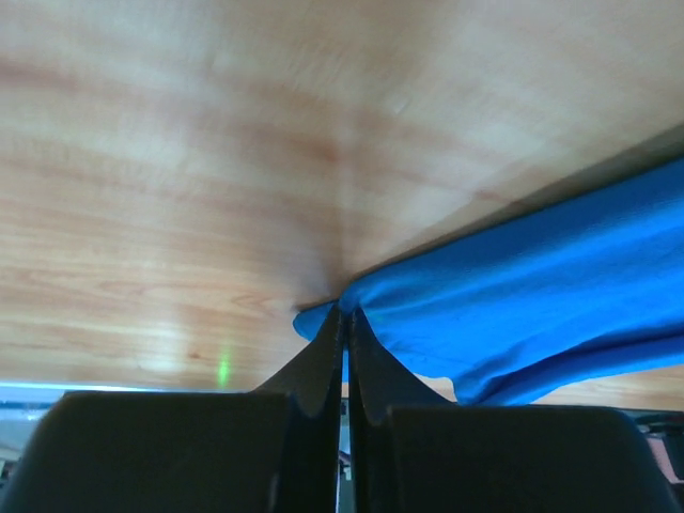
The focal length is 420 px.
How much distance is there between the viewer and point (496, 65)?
66 millimetres

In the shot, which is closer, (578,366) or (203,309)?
(203,309)

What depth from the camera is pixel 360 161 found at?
8.6 cm

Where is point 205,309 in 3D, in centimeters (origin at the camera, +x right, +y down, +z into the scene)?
(-5.4, 1.9, 15.5)

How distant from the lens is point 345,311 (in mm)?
142

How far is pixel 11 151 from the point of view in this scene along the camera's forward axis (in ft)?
0.260

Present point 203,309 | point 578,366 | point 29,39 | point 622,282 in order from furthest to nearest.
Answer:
point 578,366
point 203,309
point 622,282
point 29,39

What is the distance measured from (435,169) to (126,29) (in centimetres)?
6.0

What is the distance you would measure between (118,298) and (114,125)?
0.288ft

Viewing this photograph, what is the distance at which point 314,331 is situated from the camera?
6.36 inches

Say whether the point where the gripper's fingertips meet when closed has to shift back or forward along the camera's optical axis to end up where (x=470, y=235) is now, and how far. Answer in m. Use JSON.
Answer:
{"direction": "back", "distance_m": 0.037}

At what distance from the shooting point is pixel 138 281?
0.132m

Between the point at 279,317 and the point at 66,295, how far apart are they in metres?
0.074

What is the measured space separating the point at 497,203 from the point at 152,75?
7.7 centimetres

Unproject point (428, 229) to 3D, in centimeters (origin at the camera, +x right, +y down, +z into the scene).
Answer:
(2.1, -0.8, 11.0)

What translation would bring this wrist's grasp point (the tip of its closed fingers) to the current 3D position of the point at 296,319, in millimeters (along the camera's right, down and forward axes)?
(-19, 2, 12)

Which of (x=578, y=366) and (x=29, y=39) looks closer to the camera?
(x=29, y=39)

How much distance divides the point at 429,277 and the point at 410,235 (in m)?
0.016

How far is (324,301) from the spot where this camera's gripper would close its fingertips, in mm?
10

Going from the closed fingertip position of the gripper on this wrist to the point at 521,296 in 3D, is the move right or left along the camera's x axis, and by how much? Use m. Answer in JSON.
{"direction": "right", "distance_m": 0.058}

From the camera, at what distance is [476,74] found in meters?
0.068

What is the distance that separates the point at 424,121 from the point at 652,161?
0.174 feet

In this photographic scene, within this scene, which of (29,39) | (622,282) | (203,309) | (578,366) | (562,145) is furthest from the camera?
(578,366)

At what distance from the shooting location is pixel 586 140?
82mm

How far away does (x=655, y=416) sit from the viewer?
1.631 ft

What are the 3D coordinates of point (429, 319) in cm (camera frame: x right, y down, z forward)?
(2.9, 2.2, 15.3)

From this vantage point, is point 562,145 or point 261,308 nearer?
point 562,145
